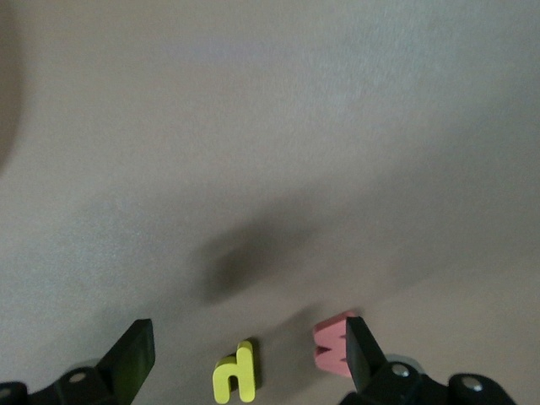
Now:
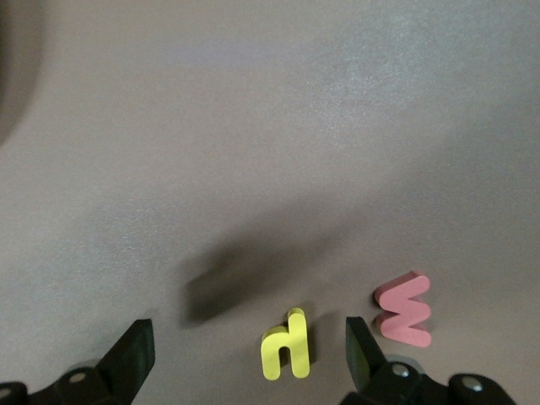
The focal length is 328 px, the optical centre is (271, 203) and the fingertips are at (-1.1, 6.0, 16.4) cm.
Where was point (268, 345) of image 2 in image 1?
[219, 373]
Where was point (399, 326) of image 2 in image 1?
[331, 359]
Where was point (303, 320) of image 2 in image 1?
[249, 353]
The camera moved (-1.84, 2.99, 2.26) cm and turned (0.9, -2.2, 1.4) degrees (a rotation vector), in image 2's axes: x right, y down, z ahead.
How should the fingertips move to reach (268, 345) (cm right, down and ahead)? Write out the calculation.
Match in image 1: (219, 373)
Lens distortion: small
With the camera's turn undone = (219, 373) rotated by (-0.9, 2.2, -1.4) degrees = (236, 380)
Parallax in y = 380 − 345 = 35 px
Pixels from centre = 380 − 203 = 177 px
Depth = (focal length × move down − pixels from centre × move ahead) / parallax = (328 × 2.99 − 177 × 2.26) / 35 = (980.72 − 400.02) / 35 = 580.7 / 35 = 16.6 cm
Right of the camera = (x − centre x) × depth / focal length = (268 − 271) × 16.6 / 328 = -0.2 cm
Down from the camera = (y − centre y) × depth / focal length = (345 − 203) × 16.6 / 328 = 7.2 cm
Offset = (right, down, depth) − fingertips = (-0.2, 7.2, 16.6) − (-1.1, 6.0, 16.4) = (0.9, 1.2, 0.2) cm
Is that point where the fingertips would close? maybe
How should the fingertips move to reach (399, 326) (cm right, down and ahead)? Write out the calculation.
Match in image 1: (331, 359)
Lens distortion: small
With the camera's turn undone = (331, 359) rotated by (-0.9, 2.2, -1.4) degrees = (349, 365)
Parallax in x = 349 − 399 = -50 px
Pixels from centre = 349 − 271 = 78 px
Depth = (focal length × move right − pixels from centre × move ahead) / parallax = (328 × (-1.84) − 78 × 2.26) / (-50) = (-603.52 − 176.28) / (-50) = -779.8 / (-50) = 15.6 cm
Right of the camera = (x − centre x) × depth / focal length = (399 − 271) × 15.6 / 328 = 6.1 cm
Down from the camera = (y − centre y) × depth / focal length = (326 − 203) × 15.6 / 328 = 5.8 cm
Offset = (right, down, depth) − fingertips = (6.1, 5.8, 15.6) − (-1.1, 6.0, 16.4) = (7.2, -0.2, -0.8) cm
Is that point where the fingertips would close? no
